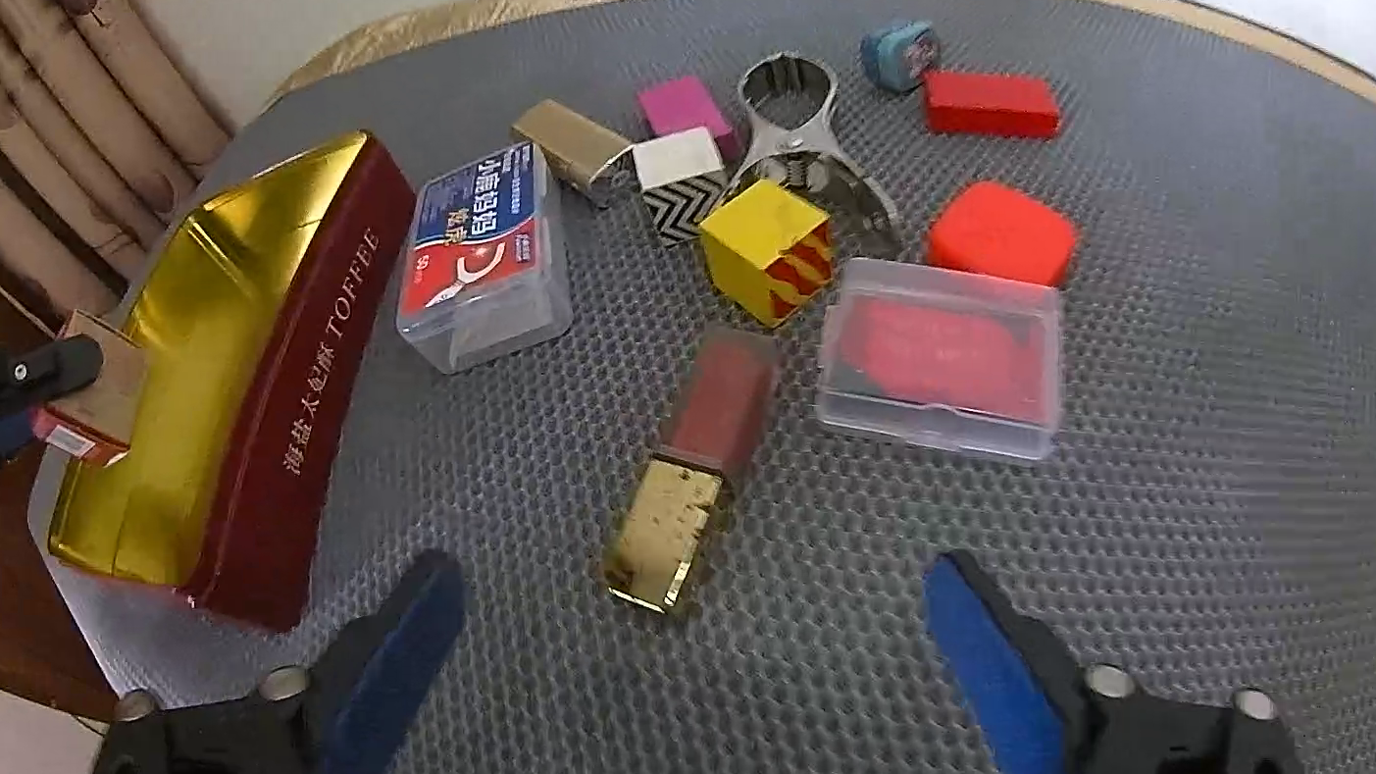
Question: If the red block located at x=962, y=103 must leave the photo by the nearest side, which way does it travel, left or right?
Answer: Right

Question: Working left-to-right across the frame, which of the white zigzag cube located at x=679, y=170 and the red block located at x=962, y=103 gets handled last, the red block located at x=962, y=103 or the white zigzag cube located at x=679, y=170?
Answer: The red block

